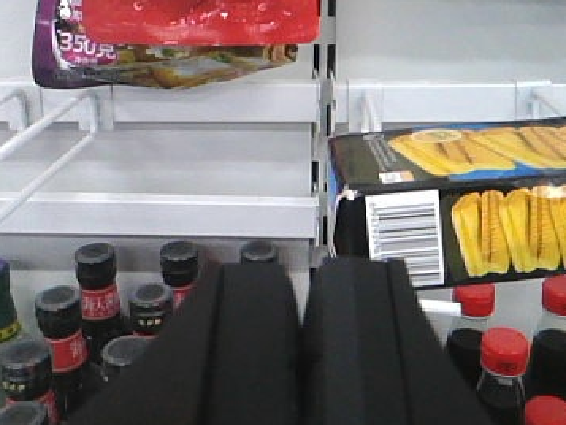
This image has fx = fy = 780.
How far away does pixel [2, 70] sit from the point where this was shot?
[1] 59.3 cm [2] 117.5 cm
1
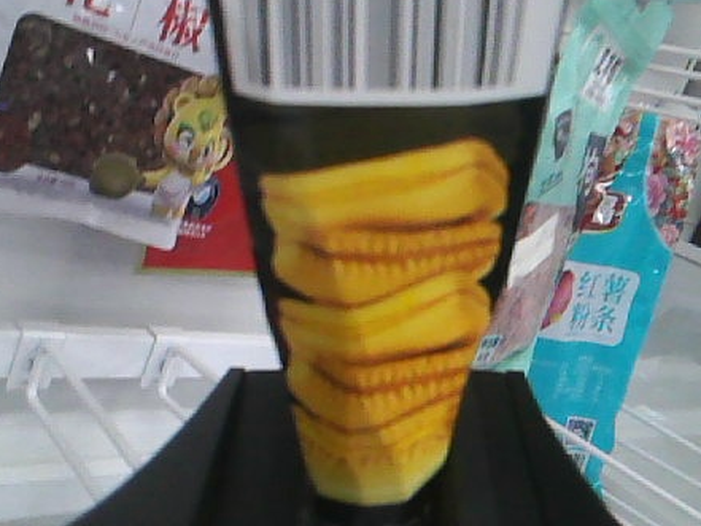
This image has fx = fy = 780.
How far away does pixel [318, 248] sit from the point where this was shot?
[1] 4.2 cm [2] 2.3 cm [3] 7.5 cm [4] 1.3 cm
3
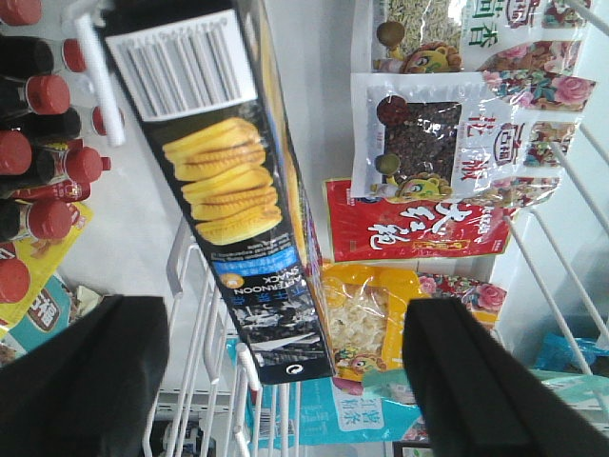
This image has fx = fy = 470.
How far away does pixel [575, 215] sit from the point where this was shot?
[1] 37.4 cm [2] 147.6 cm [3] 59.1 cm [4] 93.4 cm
3
